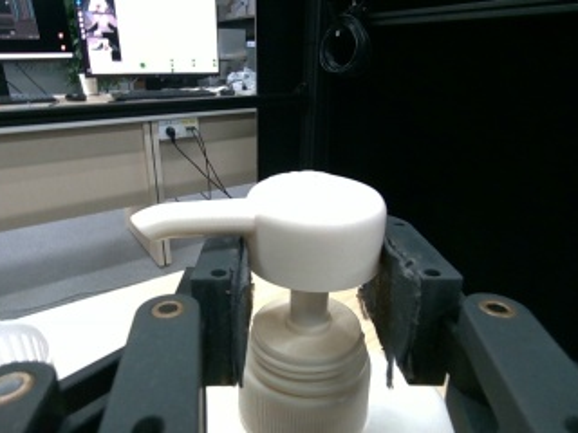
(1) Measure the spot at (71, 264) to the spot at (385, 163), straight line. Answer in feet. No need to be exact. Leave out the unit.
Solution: 5
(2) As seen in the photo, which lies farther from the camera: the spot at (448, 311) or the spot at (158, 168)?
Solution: spot at (158, 168)
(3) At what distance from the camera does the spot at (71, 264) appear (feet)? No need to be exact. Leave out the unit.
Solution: 6
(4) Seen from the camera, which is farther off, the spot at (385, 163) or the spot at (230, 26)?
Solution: spot at (230, 26)
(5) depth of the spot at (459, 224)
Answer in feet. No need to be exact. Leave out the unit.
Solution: 4
